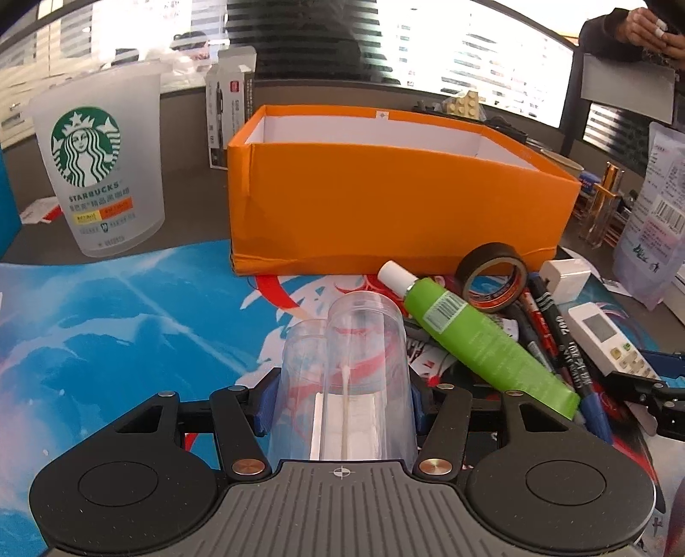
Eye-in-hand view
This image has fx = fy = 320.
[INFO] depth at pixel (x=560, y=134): 53.8cm
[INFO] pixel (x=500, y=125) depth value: 46.5cm
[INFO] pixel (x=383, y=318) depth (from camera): 13.1cm
